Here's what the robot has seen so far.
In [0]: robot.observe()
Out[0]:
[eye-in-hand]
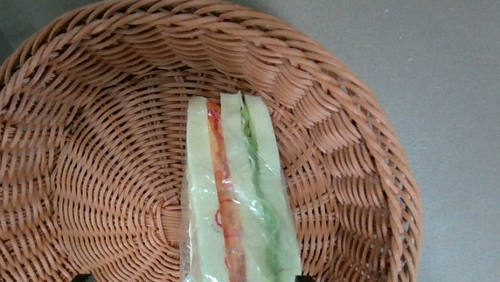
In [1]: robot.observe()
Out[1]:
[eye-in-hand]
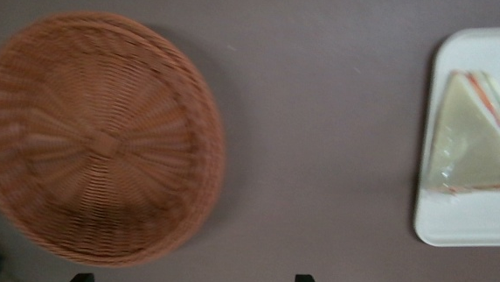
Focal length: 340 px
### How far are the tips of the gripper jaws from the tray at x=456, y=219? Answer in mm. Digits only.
426

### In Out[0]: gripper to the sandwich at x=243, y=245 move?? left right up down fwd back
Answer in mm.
22 to the right, 17 up, 0 back

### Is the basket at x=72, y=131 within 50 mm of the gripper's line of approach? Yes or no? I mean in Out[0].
no

